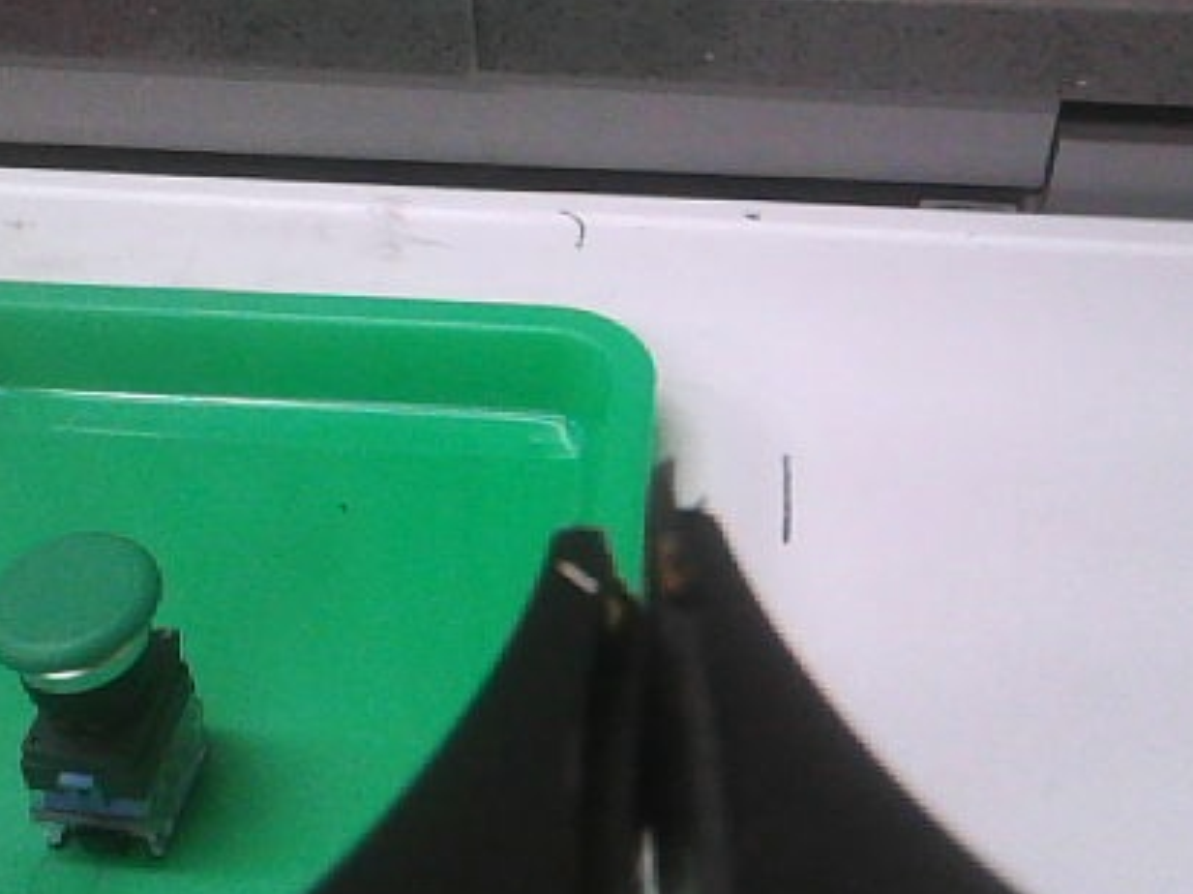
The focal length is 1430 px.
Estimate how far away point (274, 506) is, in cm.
44.0
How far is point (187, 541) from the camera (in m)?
0.428
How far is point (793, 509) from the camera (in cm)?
44.3
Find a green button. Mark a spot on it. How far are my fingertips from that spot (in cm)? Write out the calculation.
Where the fingertips would meet: at (648, 634), depth ≈ 11.7 cm
Green button: at (76, 602), depth ≈ 31.1 cm
Forward = object depth − fingertip depth = 31.1 − 11.7 = 19.4 cm
Right of the fingertips ≈ -11.9 cm
Down from the fingertips ≈ 4.6 cm
Straight-line distance = √(forward² + right² + down²) = √(19.4² + (-11.9)² + 4.6²) = 23.2 cm
